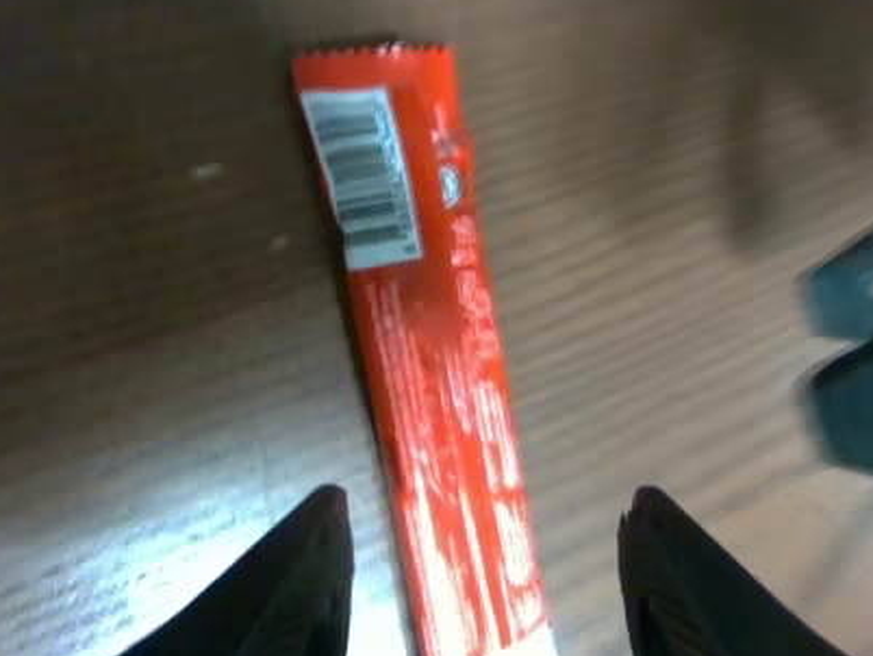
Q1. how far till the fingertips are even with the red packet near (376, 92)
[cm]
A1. 6.6

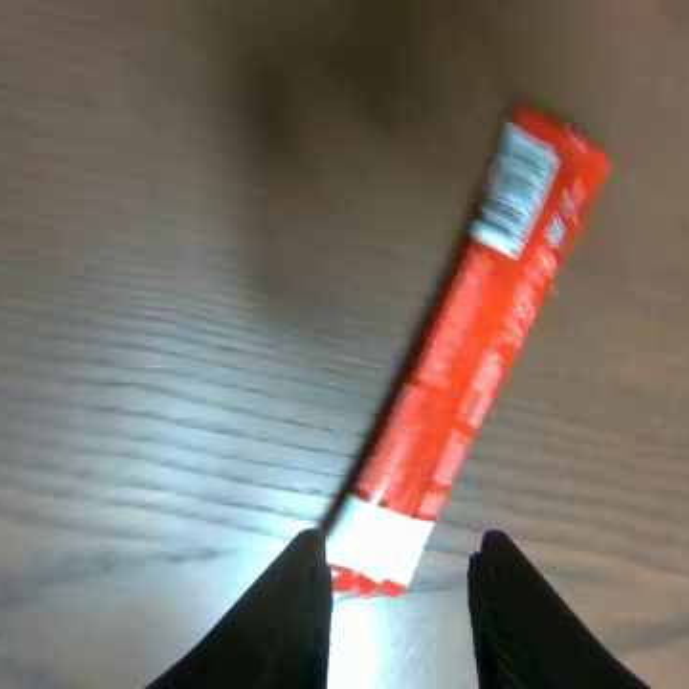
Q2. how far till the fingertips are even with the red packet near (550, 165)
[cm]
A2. 11.5

